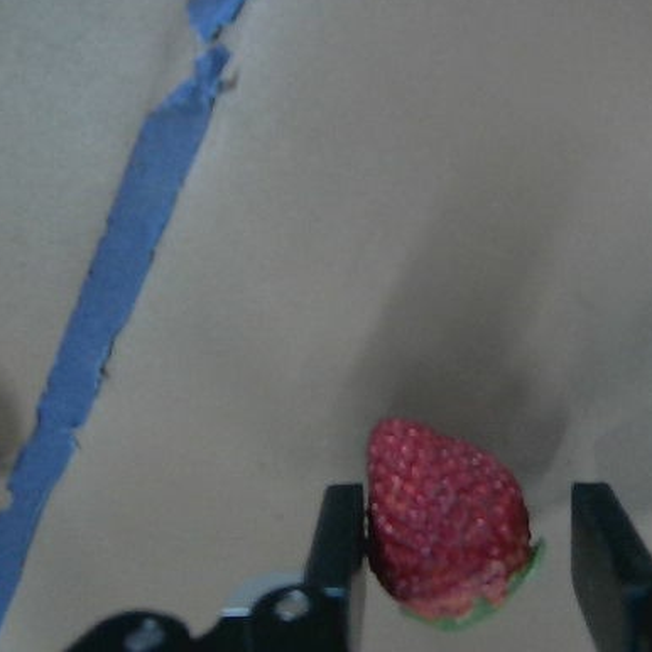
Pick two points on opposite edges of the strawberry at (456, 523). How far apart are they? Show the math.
Actual size: about 2.8 cm
Endpoints: (369, 523), (527, 523)
Size in the image = 527 - 369 = 158 px
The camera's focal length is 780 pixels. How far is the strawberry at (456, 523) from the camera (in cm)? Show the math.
Depth = focal length * actual size / size in the image = 780 * 2.8 / 158 = 13.8 cm
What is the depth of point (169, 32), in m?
0.122
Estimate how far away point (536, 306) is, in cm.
14.1
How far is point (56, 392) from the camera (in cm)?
15.3
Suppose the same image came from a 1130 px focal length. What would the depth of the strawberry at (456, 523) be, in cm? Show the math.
Depth = focal length * actual size / size in the image = 1130 * 2.8 / 158 = 20.0 cm
